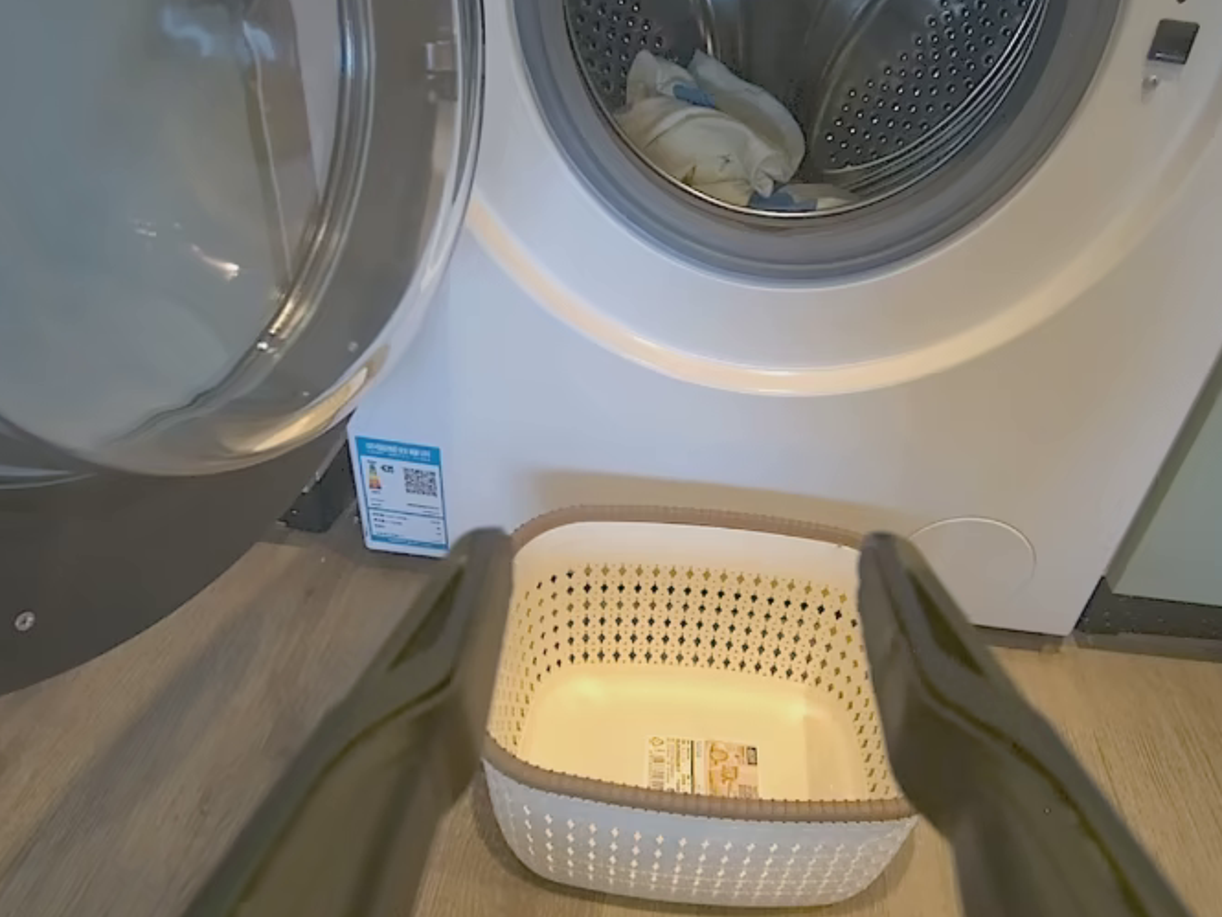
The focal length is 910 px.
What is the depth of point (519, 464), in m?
0.708
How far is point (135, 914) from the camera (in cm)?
54.5
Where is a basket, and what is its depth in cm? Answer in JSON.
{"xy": [680, 756], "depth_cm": 66.6}
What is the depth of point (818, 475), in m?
0.691
